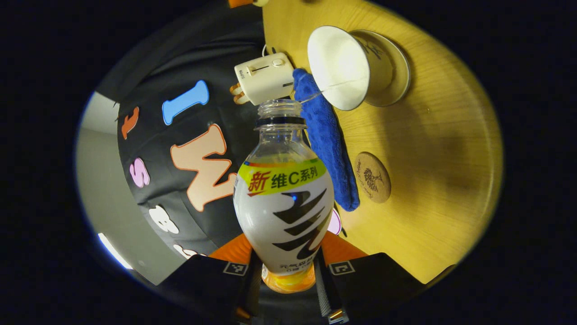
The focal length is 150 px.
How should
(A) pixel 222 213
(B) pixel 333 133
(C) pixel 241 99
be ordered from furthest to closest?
(A) pixel 222 213, (C) pixel 241 99, (B) pixel 333 133

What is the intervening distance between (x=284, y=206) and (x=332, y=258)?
0.062 metres

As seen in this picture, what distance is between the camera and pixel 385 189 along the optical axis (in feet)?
0.762

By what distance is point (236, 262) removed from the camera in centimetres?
7.1

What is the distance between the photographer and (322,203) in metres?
0.075

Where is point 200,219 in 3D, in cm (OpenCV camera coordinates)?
(-52.3, 35.4, 66.4)

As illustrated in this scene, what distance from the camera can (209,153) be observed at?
2.003ft

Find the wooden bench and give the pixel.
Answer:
[432, 149]

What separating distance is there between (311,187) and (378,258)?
0.239 ft

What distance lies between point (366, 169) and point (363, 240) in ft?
1.283

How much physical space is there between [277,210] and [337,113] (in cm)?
30.4

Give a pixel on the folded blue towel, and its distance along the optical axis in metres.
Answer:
[331,149], 0.340 metres

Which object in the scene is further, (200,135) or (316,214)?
(200,135)

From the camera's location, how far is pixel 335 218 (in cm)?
66.3

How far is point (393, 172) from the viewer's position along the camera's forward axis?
196 mm

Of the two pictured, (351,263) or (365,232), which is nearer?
(351,263)

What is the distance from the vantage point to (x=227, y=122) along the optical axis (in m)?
0.604

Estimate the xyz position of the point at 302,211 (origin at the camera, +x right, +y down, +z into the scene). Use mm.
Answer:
(6, 26, 68)

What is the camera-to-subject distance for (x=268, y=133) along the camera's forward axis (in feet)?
0.283
